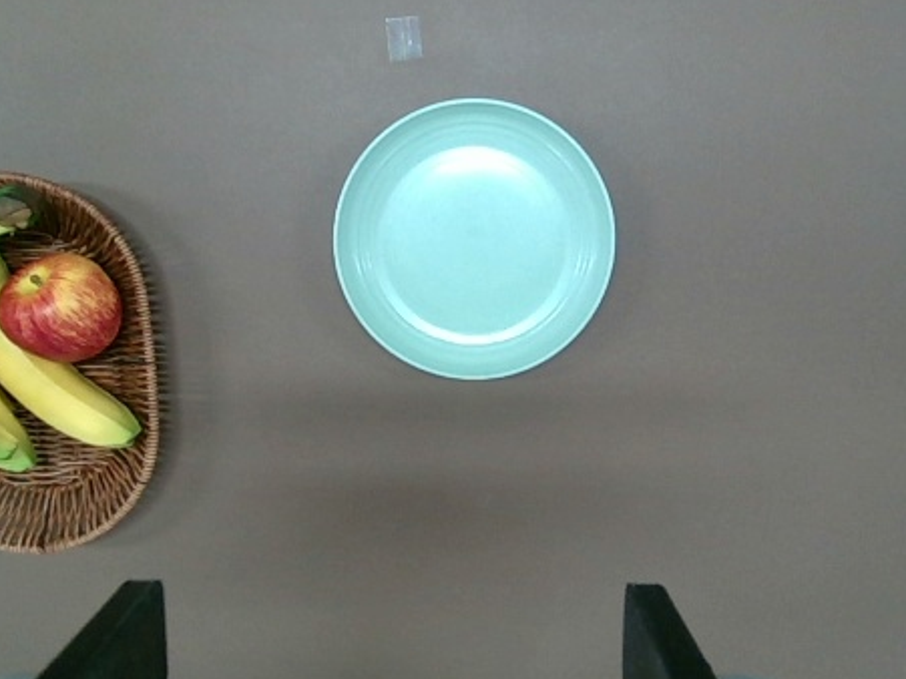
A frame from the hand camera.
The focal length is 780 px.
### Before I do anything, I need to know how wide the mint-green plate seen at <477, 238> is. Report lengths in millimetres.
It measures about 199 millimetres.

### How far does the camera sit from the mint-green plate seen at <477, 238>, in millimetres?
The depth is 568 millimetres.

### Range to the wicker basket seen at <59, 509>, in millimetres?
588 millimetres from the camera.

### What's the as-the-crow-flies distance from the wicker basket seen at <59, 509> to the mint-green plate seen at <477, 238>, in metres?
Estimated: 0.377 metres.

